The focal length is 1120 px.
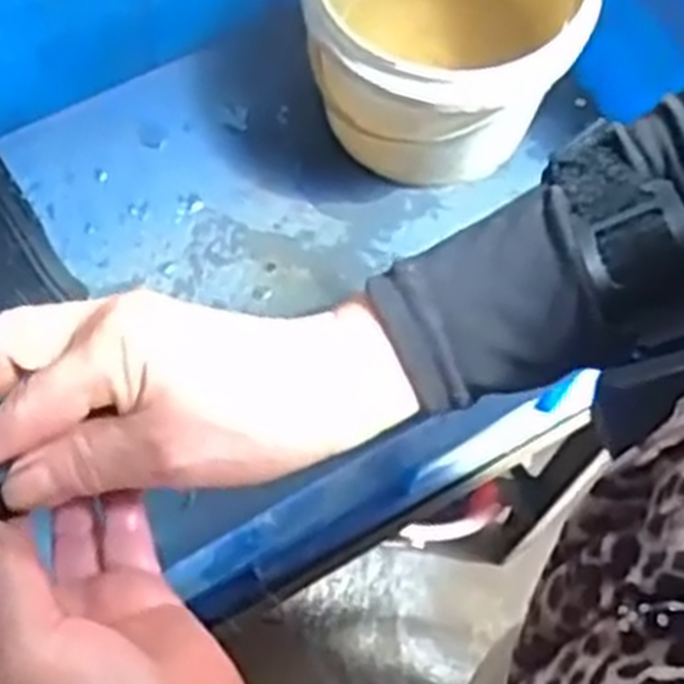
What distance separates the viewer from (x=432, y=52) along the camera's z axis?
686 millimetres

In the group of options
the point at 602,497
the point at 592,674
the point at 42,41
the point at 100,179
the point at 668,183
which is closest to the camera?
the point at 592,674

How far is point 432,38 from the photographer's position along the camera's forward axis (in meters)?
0.686

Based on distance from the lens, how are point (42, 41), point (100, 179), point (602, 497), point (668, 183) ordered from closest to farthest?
point (602, 497)
point (668, 183)
point (42, 41)
point (100, 179)

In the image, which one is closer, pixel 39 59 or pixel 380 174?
pixel 39 59

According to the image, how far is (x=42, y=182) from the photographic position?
2.266 feet

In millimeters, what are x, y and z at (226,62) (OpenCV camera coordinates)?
(-75, -182, 712)

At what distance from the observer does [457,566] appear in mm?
1262

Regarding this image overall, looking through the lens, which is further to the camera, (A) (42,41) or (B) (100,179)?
(B) (100,179)

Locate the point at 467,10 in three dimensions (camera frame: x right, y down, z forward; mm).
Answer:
(79, -208, 695)

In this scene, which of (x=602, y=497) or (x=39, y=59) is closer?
(x=602, y=497)

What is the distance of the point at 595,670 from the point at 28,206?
51.6cm

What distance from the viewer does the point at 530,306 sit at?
0.357 metres

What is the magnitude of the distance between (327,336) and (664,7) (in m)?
0.365

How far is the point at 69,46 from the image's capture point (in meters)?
0.642

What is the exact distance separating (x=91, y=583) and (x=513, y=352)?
0.538 feet

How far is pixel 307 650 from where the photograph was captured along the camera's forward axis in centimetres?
123.0

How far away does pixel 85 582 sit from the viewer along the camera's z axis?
388 mm

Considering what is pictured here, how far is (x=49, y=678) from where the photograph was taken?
12.63 inches

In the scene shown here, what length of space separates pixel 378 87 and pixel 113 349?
0.292 m

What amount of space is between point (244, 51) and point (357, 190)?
4.64 inches

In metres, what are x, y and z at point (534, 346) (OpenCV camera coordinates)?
(0.062, 0.001, 0.363)

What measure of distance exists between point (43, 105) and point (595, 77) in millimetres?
346
